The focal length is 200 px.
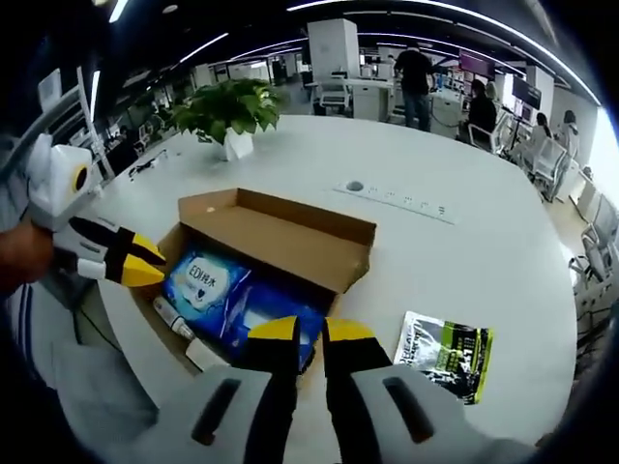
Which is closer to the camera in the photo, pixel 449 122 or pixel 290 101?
pixel 449 122

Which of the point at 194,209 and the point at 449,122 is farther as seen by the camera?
the point at 449,122

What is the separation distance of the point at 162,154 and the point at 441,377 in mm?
1371

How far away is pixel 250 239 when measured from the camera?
283mm

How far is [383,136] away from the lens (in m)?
0.699

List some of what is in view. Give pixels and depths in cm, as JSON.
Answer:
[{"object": "small white tube", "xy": [175, 318], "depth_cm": 23.7}, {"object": "white power strip", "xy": [397, 197], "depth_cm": 42.7}, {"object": "open brown cardboard shoe box", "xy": [290, 232], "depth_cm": 33.2}, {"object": "potted plant", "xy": [228, 105], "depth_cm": 49.7}]

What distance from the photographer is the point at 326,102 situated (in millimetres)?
2814

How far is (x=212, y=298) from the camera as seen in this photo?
0.801 ft

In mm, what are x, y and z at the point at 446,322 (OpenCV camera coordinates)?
(195, 135, 221)

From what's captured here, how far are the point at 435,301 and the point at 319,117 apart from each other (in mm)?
999

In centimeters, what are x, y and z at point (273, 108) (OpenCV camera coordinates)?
(-11.8, -38.8, 57.3)

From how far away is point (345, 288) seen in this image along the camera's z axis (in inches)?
7.78

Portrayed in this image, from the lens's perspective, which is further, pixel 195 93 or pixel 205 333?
pixel 195 93

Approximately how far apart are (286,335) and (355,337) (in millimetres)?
31

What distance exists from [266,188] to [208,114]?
31.2 cm

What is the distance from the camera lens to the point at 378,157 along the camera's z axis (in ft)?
1.880

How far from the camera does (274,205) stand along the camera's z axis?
0.390 m

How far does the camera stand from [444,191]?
1.404 feet
